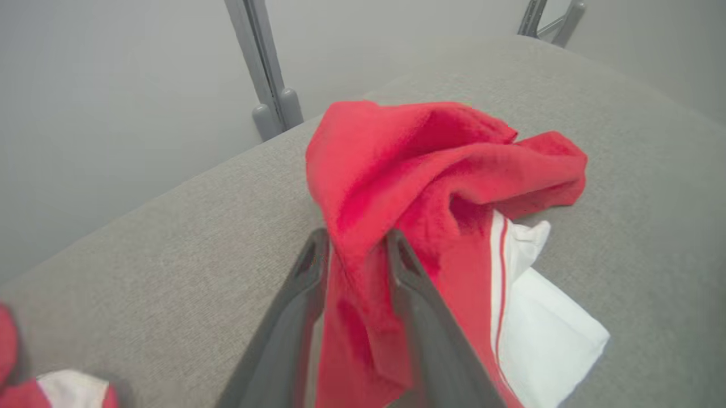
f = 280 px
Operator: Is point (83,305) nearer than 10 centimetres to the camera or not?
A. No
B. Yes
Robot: A.
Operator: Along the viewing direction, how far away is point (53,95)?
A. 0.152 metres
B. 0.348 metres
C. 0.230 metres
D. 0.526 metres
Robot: B.
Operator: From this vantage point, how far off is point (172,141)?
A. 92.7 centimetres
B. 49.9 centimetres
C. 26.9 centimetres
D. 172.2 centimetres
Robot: B.
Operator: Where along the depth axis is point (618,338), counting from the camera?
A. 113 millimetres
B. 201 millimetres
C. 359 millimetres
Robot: B.
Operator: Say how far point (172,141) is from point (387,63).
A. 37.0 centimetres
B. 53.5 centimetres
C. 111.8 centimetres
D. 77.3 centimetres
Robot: B.
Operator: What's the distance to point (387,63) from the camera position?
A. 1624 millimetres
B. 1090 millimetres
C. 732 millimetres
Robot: C.
